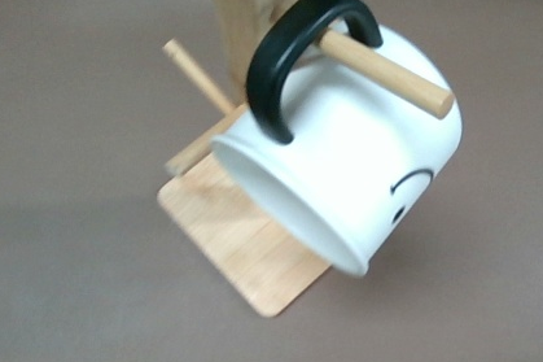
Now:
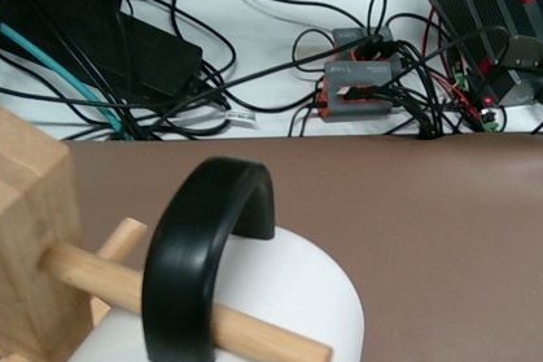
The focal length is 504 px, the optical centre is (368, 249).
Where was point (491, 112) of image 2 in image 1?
out of view
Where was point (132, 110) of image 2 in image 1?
out of view
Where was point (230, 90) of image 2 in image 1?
out of view
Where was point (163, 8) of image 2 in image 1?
out of view
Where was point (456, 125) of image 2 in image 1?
out of view
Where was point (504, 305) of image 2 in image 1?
out of view
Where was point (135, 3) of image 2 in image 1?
out of view
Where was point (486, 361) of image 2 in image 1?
out of view
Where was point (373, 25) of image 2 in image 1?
out of view
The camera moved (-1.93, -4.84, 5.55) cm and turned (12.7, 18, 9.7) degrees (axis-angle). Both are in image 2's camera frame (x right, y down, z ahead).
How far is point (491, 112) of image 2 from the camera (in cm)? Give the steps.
In image 1: out of view, so can't triangulate
Depth ≈ 73.4 cm
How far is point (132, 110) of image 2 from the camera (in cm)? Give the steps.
In image 1: out of view, so can't triangulate
Depth ≈ 51.5 cm
